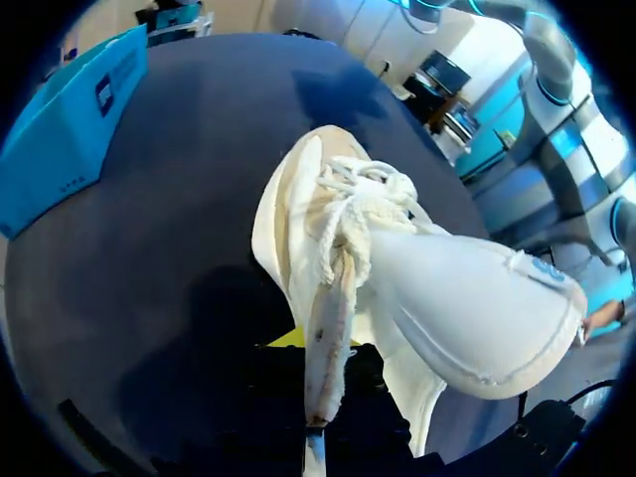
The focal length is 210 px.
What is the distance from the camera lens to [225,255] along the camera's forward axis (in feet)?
0.573

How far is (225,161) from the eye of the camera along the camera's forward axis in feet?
0.686

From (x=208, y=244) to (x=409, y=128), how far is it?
0.454 m

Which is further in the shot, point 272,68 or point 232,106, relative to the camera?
point 272,68

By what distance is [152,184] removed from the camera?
6.72 inches

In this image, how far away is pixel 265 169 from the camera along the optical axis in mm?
221

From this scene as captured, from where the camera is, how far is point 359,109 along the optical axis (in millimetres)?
342

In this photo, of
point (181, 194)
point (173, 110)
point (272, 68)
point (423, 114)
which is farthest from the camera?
point (423, 114)

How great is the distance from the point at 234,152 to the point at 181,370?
0.232 meters

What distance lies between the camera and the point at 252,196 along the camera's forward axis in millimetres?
204

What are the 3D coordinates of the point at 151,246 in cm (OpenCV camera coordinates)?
(-15.3, 0.3, 15.2)

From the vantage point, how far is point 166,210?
0.169m

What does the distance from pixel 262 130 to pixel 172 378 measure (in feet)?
0.967

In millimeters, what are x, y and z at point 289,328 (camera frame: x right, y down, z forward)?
(-22, 73, 170)

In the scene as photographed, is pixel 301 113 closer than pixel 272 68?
Yes

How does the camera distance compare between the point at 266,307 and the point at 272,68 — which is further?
the point at 272,68

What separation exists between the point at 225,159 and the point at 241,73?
0.255 meters

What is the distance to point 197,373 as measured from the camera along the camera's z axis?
0.129 meters

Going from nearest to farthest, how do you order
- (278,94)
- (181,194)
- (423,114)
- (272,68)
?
(181,194) → (278,94) → (272,68) → (423,114)

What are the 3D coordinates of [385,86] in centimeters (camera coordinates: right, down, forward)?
(20.0, -45.3, 45.9)

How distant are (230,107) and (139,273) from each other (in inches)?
9.91

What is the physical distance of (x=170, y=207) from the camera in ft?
0.561

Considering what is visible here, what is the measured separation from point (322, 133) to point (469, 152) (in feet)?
6.442
